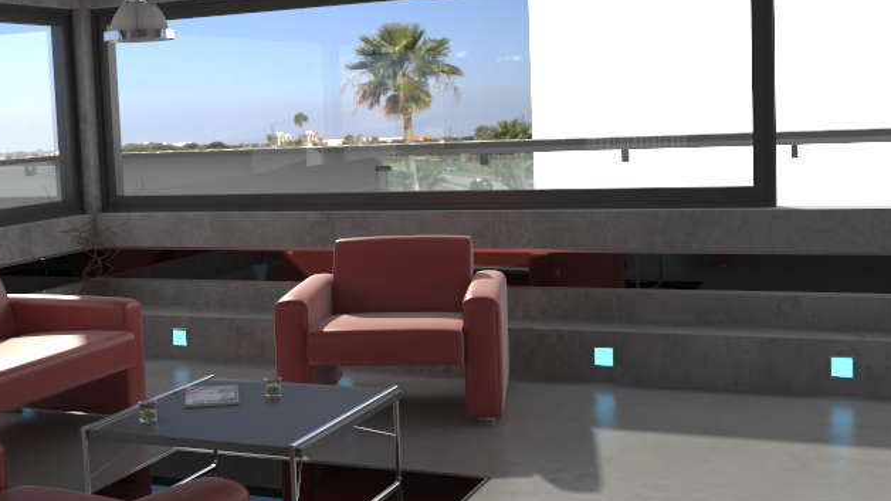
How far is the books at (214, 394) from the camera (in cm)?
547.2
